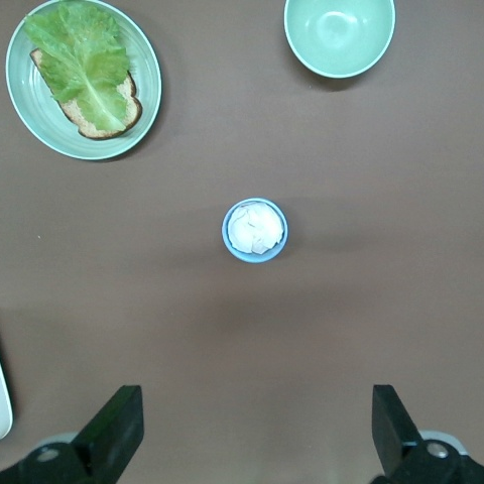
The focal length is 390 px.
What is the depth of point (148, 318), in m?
0.601
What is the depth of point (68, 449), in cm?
10.8
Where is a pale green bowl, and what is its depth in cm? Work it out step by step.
Pixel: (339, 37)
Endpoints: (287, 38), (390, 38)
Size in the image = 390 - 287 = 103 px
Physical size ≈ 12.6 cm
Distance from the camera = focal length * physical size / size in the image = 390 * 12.6 / 103 = 47.7 cm
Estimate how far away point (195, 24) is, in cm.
51.6
